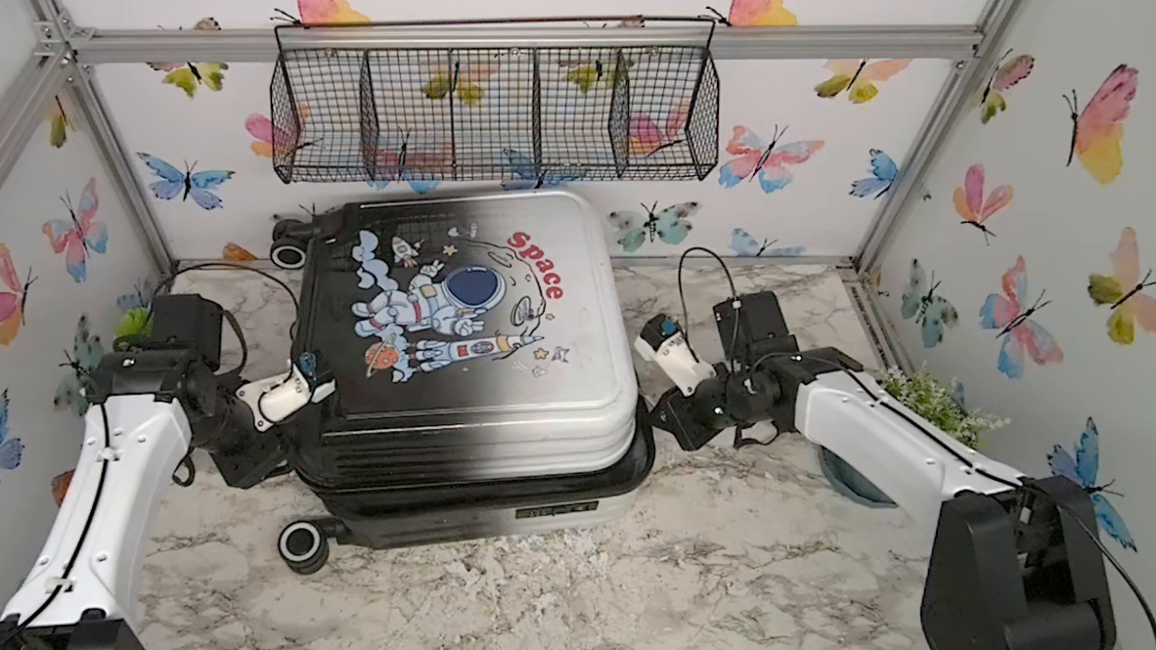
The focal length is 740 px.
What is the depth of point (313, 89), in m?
0.985
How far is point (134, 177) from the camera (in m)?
1.120
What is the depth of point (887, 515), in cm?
94.5
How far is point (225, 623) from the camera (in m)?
0.863
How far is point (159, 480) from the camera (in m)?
0.524
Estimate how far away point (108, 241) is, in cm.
111.7
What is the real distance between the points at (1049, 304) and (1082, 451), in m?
0.173
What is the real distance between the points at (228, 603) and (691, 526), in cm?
57.7
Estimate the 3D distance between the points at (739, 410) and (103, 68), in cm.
92.7
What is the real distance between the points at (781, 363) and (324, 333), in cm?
49.7
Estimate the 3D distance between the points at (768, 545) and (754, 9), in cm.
68.2
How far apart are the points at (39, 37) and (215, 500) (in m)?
0.626
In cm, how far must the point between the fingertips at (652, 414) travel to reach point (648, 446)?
4.6
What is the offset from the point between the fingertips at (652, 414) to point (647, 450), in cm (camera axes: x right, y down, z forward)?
-1.4, 3.8, -3.5
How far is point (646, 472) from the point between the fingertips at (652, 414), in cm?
8.5
